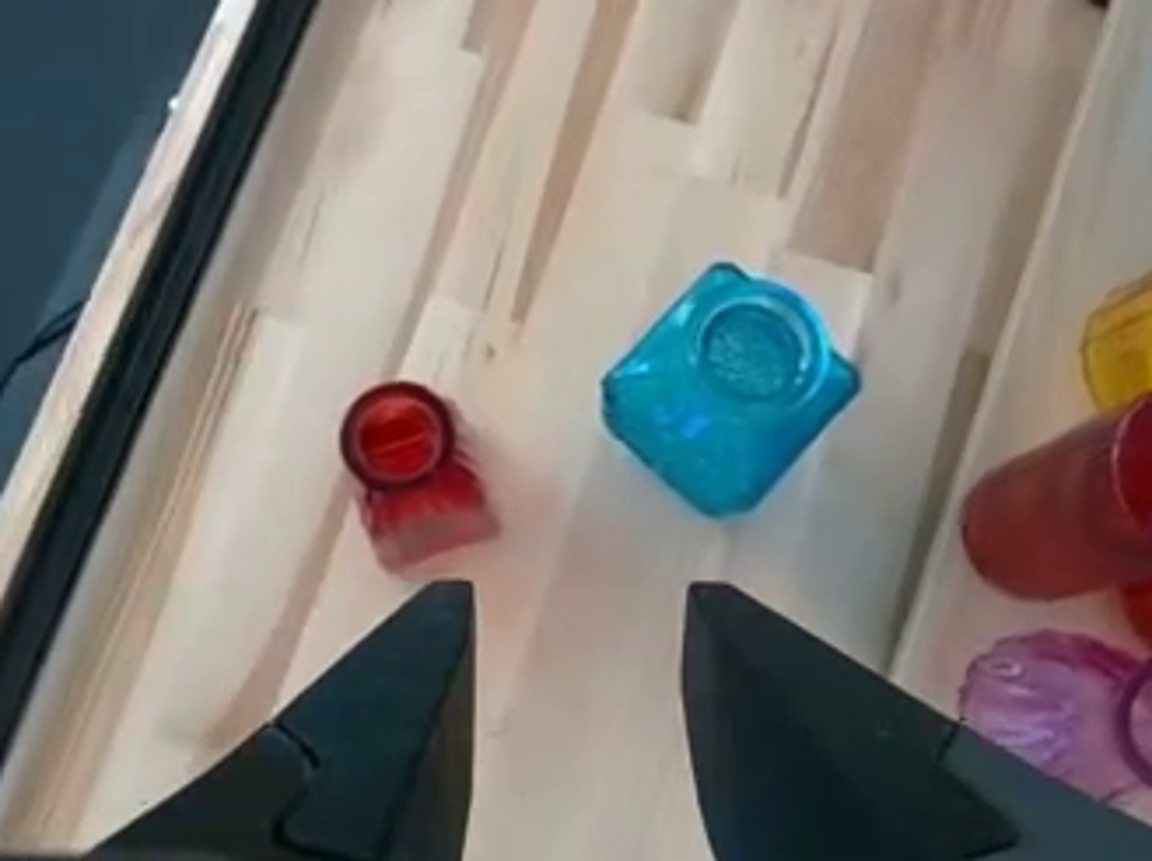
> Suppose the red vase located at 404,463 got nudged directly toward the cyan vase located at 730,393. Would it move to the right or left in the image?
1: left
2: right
2
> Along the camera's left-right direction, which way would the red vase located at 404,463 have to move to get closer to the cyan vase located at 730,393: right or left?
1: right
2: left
1
